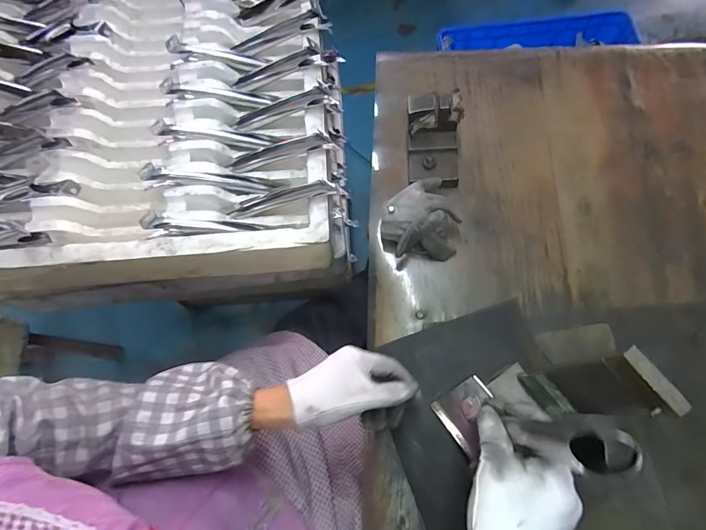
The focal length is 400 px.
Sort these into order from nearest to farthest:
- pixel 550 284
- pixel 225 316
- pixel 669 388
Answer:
pixel 669 388 → pixel 550 284 → pixel 225 316

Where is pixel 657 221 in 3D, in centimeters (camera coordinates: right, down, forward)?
(37.0, -5.3, 48.2)

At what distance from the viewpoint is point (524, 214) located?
496 mm

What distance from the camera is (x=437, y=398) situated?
0.42 metres

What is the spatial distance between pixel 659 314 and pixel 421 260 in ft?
0.86

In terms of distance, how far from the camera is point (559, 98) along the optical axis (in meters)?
0.55

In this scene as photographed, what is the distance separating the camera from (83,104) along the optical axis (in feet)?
1.82

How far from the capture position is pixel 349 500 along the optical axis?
1.596ft

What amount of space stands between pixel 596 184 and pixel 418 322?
28.9 centimetres

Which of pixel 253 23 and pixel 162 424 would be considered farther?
pixel 253 23

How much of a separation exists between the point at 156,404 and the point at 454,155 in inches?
16.99

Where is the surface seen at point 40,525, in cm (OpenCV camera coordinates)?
(-17.9, 14.9, 22.7)

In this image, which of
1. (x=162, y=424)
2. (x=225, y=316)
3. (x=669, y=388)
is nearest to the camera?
(x=669, y=388)

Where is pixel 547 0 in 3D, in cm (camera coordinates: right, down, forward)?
(91.2, -124.3, 186.4)

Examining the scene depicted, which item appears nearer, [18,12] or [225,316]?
[18,12]

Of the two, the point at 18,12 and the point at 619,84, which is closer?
the point at 619,84

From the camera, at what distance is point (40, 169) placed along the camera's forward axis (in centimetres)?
48.1

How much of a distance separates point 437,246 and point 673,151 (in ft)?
1.13

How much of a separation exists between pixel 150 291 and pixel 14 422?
1.130 feet

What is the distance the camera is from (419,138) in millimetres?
514

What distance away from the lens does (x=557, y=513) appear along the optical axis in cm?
27.3

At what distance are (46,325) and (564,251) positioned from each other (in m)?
1.33

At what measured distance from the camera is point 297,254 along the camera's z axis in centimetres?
48.6
